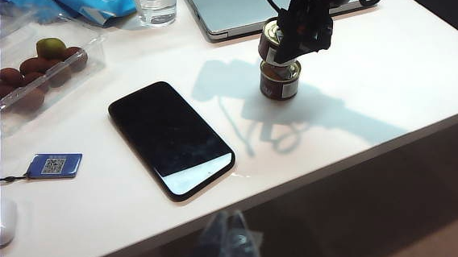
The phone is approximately 8.3 centimeters in width.
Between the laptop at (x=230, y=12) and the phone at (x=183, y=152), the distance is 27.2 centimeters.
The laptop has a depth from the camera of 59.8 centimeters.
